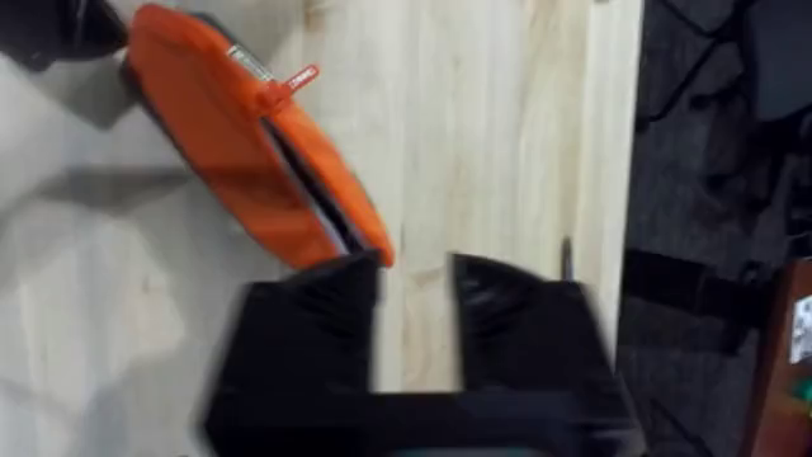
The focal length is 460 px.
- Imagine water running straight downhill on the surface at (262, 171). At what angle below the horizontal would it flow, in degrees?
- 61°
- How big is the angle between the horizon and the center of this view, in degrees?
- 61°
